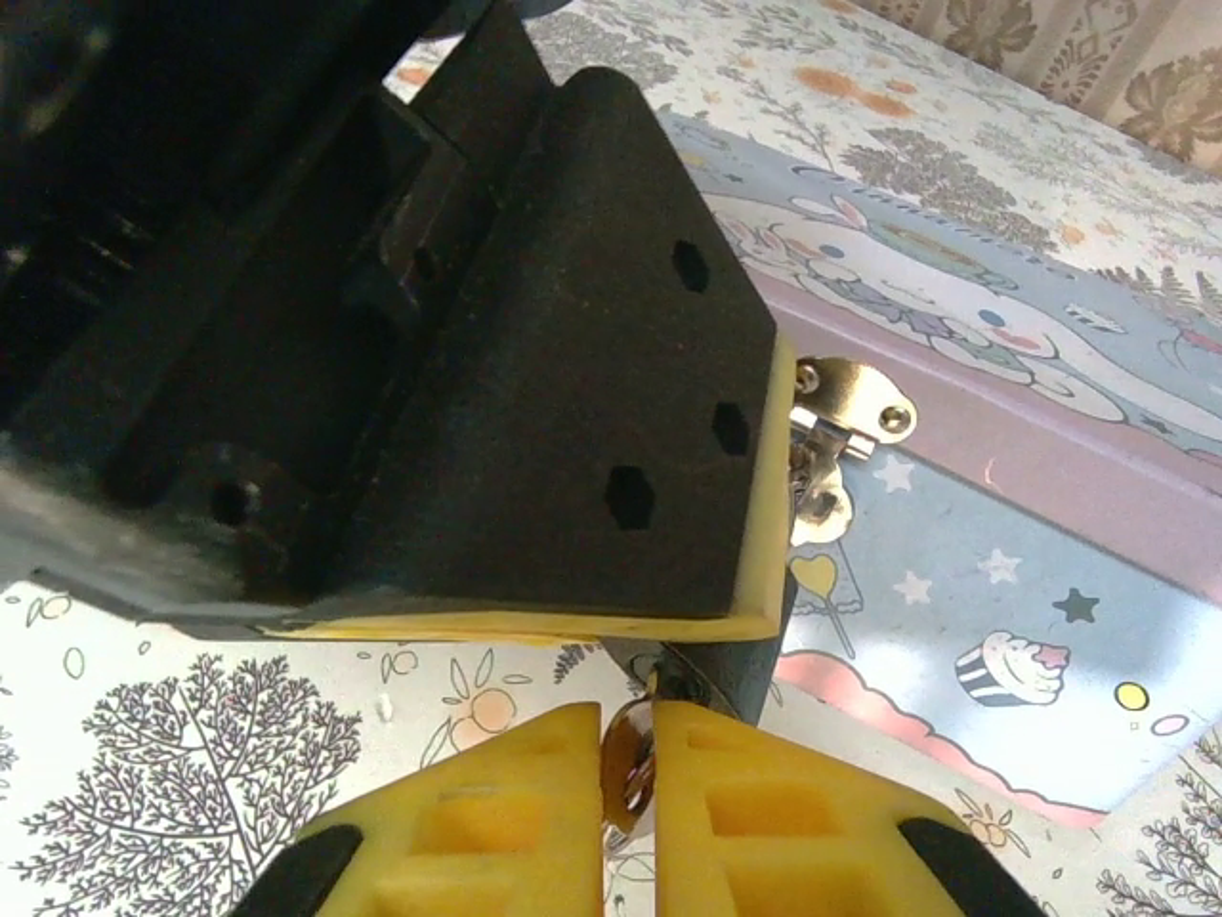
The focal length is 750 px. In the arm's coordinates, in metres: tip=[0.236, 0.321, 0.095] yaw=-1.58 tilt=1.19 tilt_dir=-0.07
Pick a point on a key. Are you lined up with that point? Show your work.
Key: pixel (615, 761)
Spot straight below the gripper: (626, 742)
Gap right in the picture: about -0.001 m
Gap up in the picture: about -0.001 m
Picture right, in the arm's axes = (cos(yaw), sin(yaw)) = (cos(-1.58), sin(-1.58)) = (-0.009, -1.000)
Picture up, in the arm's axes = (-sin(yaw), cos(yaw)) = (1.000, -0.009)
Move = gap right * picture right + gap up * picture up = -0.001 * (-0.009, -1.000) + (-0.001) * (1.000, -0.009) = (-0.001, 0.001) m
Goal = tip + move = (0.236, 0.321) + (-0.001, 0.001) = (0.235, 0.322) m
Length of the move = sqrt((-0.001)^2 + 0.001^2) = 0.001 m
Lined up (within 0.02 m)? 0.001 < 0.02, so yes
